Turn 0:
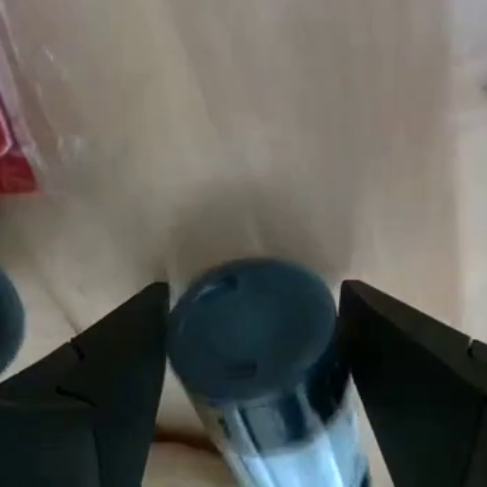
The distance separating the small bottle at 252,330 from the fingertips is 2 centimeters.
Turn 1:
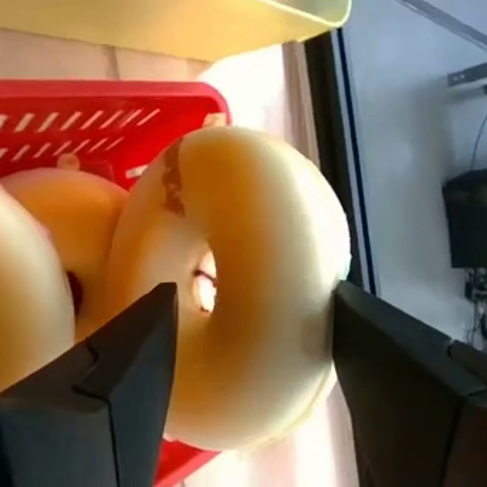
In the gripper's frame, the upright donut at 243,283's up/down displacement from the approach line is 1 centimeter up.
